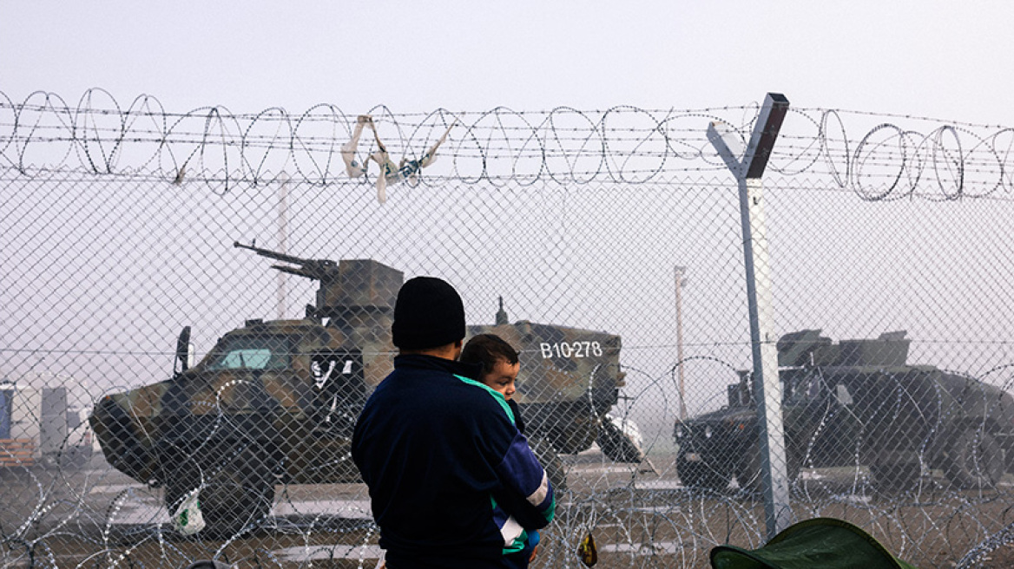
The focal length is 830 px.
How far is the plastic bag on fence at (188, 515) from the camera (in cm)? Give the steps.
Edge pixels: (192, 491), (192, 535)
Actual span ≈ 33.4 cm
Span in the image = 535 - 491 = 44 px
Depth = focal length * actual span / span in the image = 830 * 33.4 / 44 = 630.0 cm
